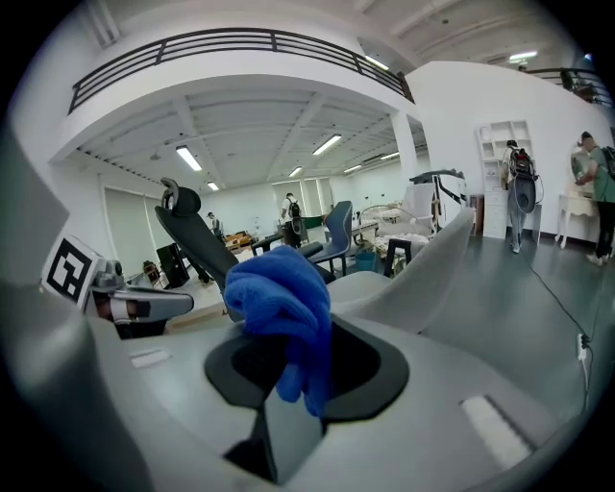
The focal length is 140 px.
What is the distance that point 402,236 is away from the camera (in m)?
1.036

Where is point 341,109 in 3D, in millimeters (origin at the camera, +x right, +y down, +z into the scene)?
(568, -2504, 2107)

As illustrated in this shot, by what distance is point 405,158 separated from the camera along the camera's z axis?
2089mm

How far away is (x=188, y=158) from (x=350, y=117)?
328.2cm

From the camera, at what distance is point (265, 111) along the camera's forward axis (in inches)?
72.95

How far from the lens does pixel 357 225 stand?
5.961ft

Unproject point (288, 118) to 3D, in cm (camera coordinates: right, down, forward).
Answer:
(-41.7, -232.6, 220.6)

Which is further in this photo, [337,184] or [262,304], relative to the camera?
[337,184]

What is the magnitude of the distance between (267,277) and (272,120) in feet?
10.345

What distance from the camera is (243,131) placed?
211.2 cm

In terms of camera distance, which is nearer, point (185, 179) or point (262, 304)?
point (262, 304)

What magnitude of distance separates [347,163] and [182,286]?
6661 mm

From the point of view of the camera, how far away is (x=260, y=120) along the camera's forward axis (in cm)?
206.1

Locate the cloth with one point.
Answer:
(282, 294)

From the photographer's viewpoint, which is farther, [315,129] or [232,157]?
[232,157]

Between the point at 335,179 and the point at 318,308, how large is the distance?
20.981 ft

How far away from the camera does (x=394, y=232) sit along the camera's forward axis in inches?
50.36

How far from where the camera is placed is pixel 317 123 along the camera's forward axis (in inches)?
100.55
